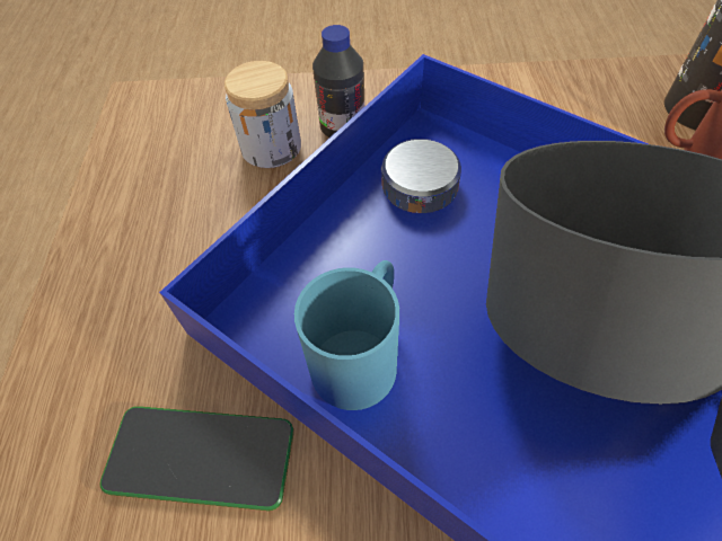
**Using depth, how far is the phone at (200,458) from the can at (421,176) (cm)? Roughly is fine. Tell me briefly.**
~34 centimetres

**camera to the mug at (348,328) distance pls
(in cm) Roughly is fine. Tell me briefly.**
The camera is 48 centimetres from the mug at (348,328).

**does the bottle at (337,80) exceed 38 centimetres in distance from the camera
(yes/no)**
Yes.

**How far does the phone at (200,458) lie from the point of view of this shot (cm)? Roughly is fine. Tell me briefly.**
I'd say 43 centimetres.

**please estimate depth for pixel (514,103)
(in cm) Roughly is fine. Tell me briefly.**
It's 57 centimetres away.

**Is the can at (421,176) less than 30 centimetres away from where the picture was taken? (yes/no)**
No.

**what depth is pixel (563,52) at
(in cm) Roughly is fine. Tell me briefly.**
Roughly 186 centimetres.

